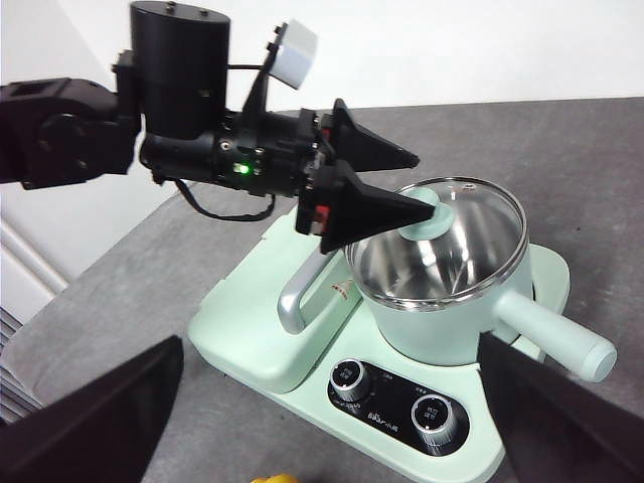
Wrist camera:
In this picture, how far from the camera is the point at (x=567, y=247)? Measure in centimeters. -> 51.4 cm.
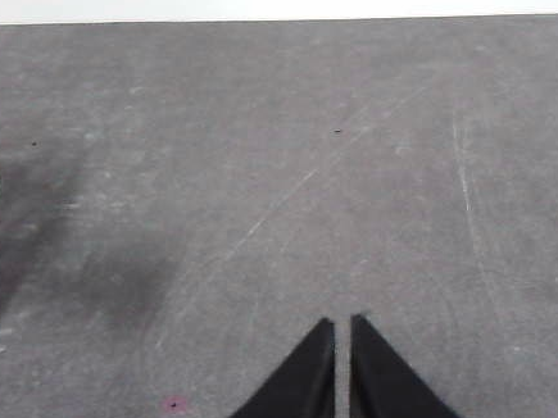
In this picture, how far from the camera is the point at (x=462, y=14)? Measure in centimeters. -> 67.6 cm.
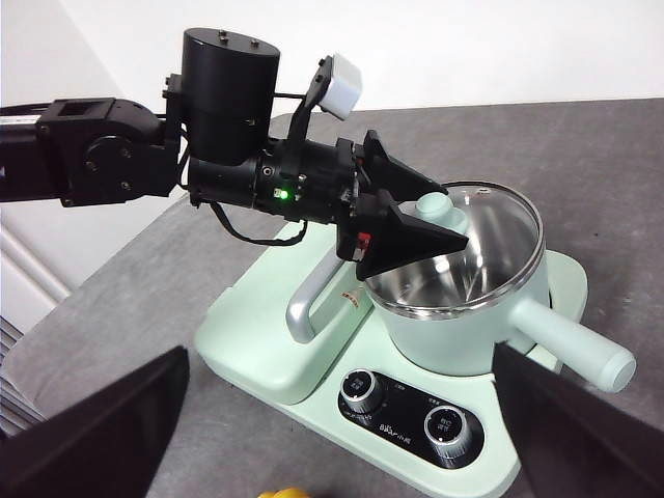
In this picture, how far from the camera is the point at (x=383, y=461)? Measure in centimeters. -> 37.4 cm.
